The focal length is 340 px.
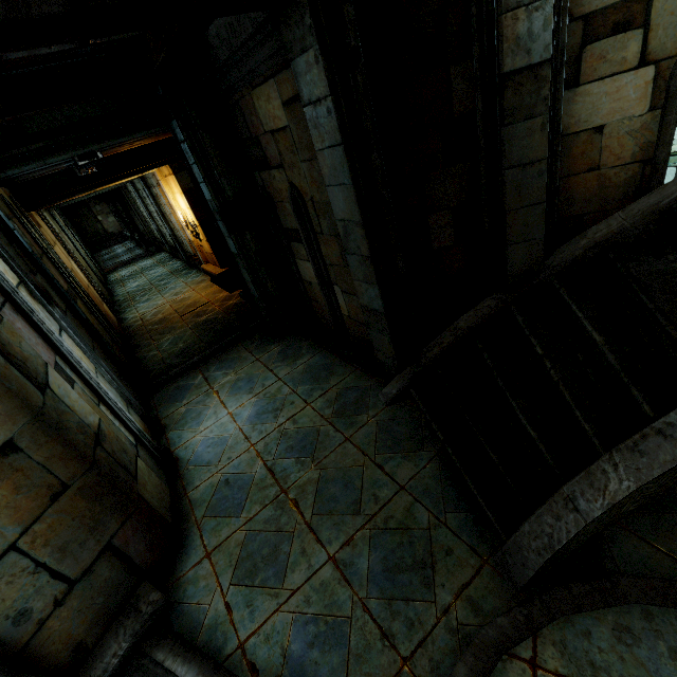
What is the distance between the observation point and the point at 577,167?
331 cm

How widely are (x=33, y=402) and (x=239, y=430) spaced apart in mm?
2613

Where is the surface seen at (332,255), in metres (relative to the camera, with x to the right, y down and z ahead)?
(-0.08, -1.13, 4.62)

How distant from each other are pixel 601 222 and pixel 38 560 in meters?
5.65

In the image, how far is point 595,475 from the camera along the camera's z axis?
7.14 feet

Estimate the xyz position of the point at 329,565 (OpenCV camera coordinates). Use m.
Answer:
(-0.08, 2.04, 3.05)

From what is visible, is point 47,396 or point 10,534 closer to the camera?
point 10,534

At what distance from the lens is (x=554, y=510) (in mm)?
2365

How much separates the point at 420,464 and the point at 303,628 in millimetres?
1759

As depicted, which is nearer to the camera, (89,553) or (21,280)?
(89,553)

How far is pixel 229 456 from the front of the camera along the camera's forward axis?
450cm

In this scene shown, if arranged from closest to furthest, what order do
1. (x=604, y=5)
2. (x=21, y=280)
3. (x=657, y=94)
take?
(x=604, y=5) → (x=657, y=94) → (x=21, y=280)

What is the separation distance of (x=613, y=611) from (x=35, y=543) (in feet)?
13.5

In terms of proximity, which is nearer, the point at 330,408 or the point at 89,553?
the point at 89,553

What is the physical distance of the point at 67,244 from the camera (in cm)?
1002

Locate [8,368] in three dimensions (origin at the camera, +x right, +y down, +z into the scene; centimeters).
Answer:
(-242, 22, 249)

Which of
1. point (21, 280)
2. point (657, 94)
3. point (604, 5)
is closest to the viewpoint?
point (604, 5)

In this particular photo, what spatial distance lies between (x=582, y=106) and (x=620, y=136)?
0.46 meters

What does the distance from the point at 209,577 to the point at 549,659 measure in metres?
2.83

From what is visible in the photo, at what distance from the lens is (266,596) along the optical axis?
2.99 meters

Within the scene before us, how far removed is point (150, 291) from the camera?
12.7 metres

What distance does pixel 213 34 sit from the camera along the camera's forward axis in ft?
12.3

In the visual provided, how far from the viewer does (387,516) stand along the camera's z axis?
326cm
